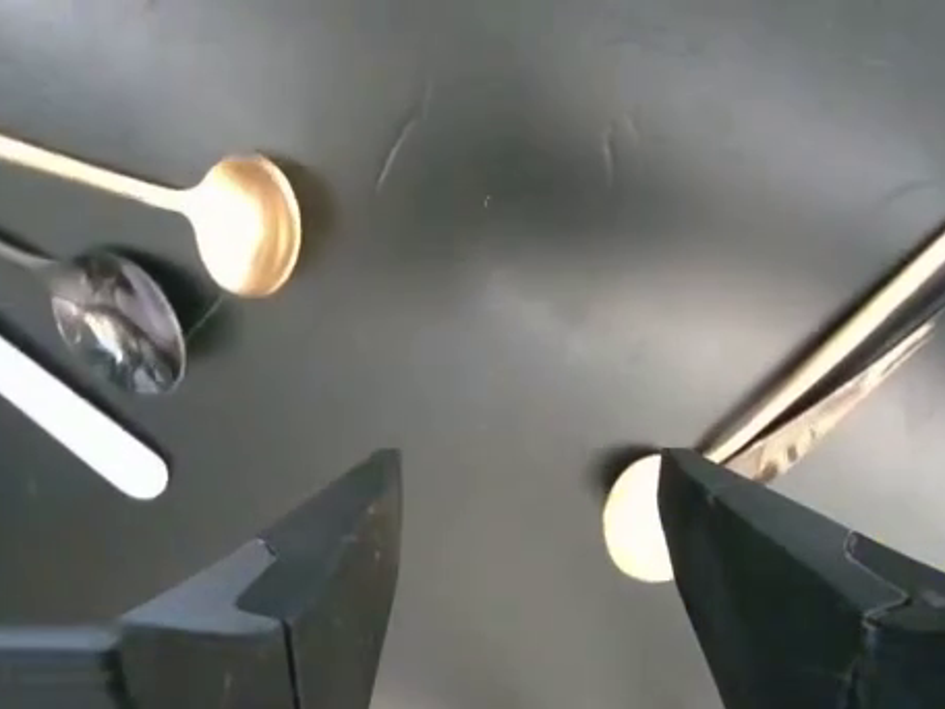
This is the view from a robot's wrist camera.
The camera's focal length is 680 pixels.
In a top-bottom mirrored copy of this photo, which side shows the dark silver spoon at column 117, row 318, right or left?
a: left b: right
a
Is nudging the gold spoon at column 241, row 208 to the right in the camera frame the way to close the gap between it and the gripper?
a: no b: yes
b
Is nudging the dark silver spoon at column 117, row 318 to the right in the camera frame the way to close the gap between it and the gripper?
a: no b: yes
b
